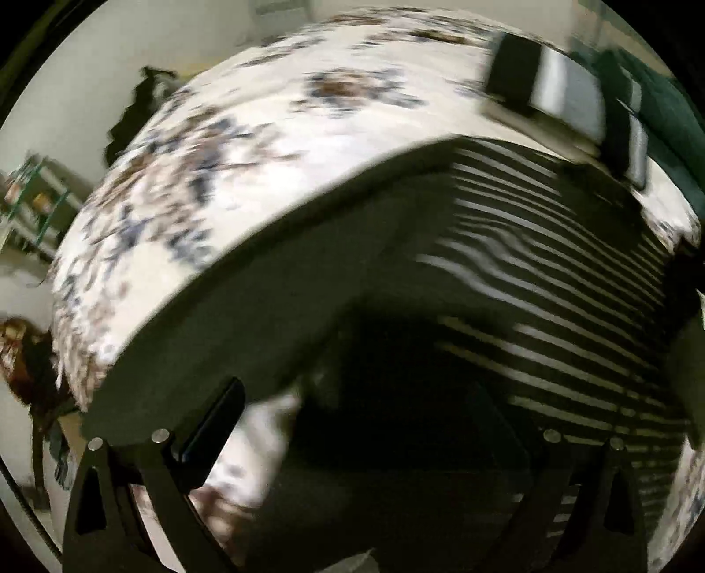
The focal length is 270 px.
Prompt: How far off is pixel (403, 335) from whoever took this picture?
1: 173 mm
2: 18 mm
3: 82 mm
4: 38 mm
Response: 1: 173 mm

Prompt: Let me know how far beyond pixel (311, 481) pixel (402, 139) sits along the viewing direction.
1: 237 mm
2: 162 mm
3: 347 mm
4: 111 mm
Response: 4: 111 mm

Prompt: What's the z-distance of pixel (429, 487) from the camera?
1: 133 mm
2: 41 mm
3: 74 mm
4: 23 mm
Response: 1: 133 mm

Prompt: Is pixel (401, 130) nearer the camera than pixel (513, 195) is?
1: Yes
2: No
Response: 2: No

